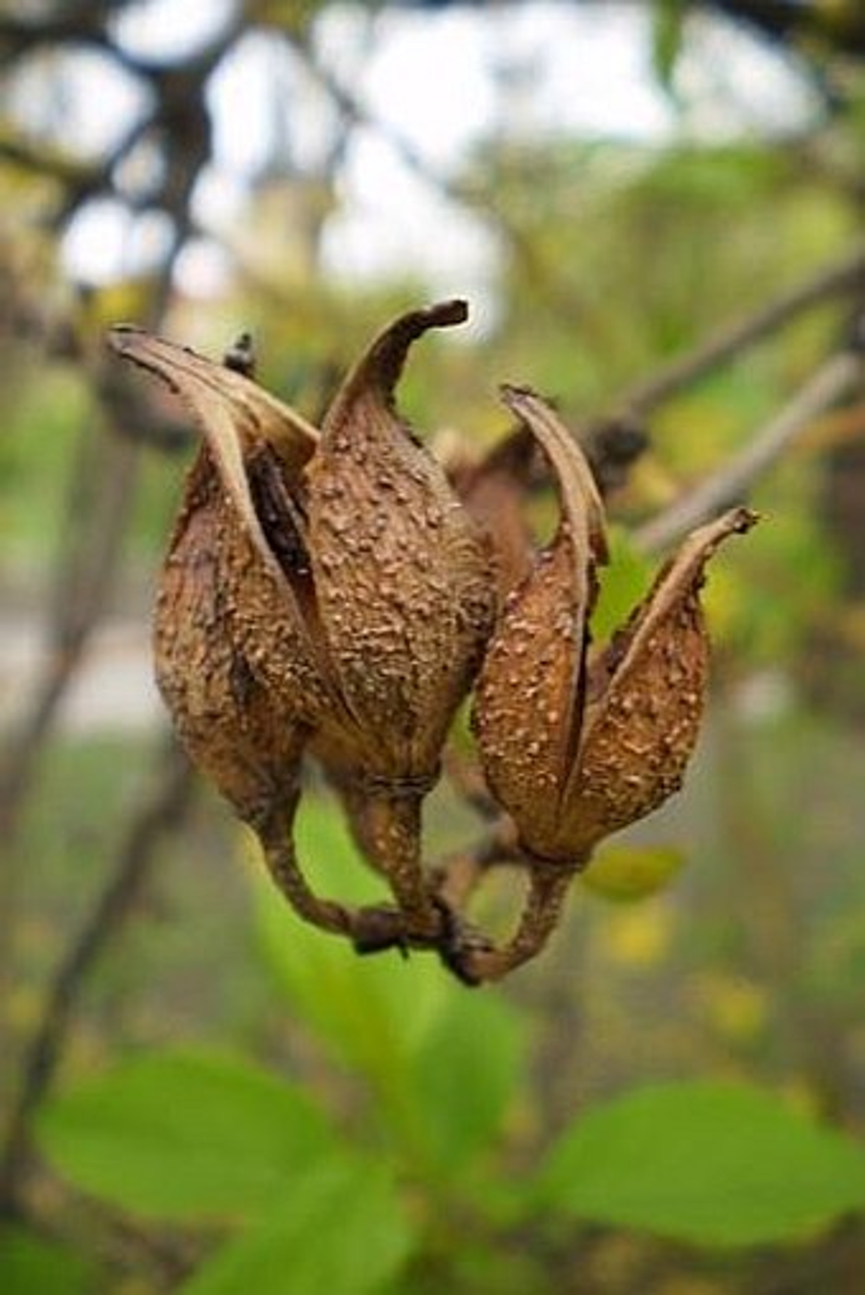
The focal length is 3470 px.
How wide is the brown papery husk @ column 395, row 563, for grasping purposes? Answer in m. Roughly 0.006 m
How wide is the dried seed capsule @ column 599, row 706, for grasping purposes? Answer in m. Roughly 0.007 m
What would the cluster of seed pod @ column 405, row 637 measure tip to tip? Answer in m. Roughly 0.024 m
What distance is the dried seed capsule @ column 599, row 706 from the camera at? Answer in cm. Roughly 11.8 cm
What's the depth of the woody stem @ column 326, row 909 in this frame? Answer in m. Roughly 0.128 m
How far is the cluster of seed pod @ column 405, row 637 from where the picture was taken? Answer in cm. Roughly 11.8 cm
